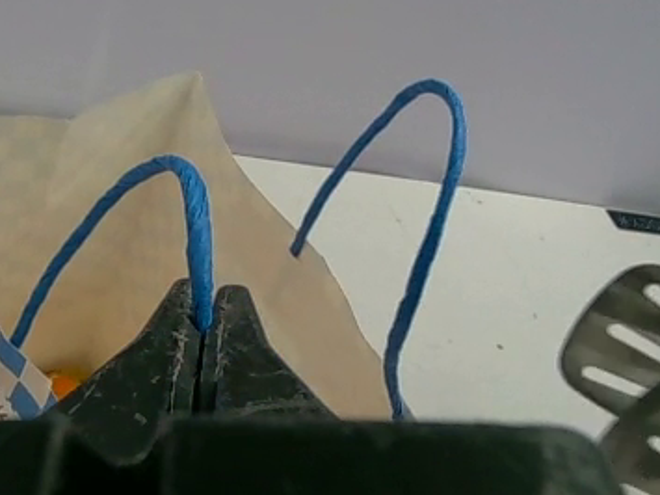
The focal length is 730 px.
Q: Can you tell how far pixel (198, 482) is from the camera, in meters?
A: 0.033 m.
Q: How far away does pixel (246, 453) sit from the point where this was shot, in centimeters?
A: 3.4 cm.
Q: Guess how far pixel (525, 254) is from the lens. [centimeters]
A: 83.3 cm.
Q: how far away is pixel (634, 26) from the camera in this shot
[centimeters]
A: 74.8 cm.
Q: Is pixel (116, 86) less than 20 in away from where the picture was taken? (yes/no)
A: No.
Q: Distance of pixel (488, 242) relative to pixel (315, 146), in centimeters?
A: 21.8 cm.
